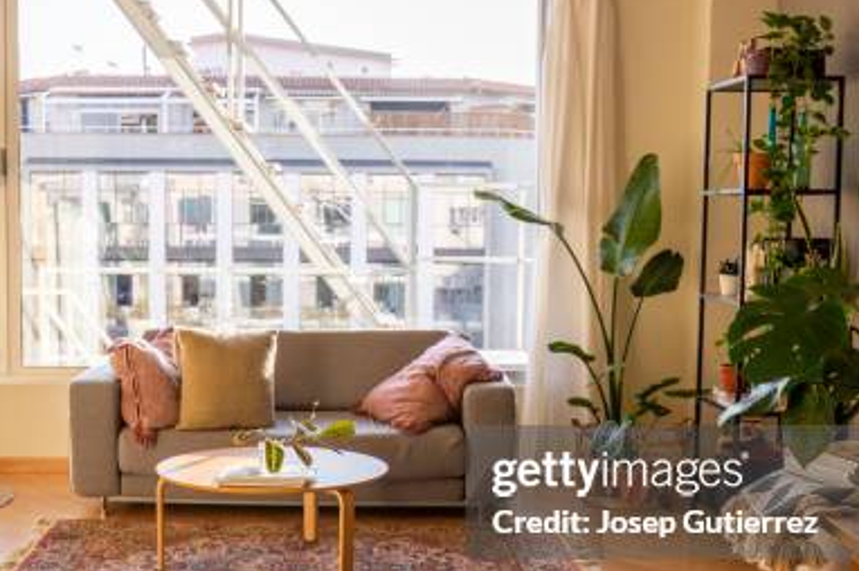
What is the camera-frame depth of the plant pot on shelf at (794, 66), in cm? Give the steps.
Edges: (767, 63), (827, 65)
Physical size across the line of sight: about 22.2 cm
Size in the image = sqrt((827 - 767)^2 + (65 - 63)^2) = 60 px
Focal length: about 1330 px
Distance from the camera = focal length * physical size / size in the image = 1330 * 22.2 / 60 = 492.1 cm
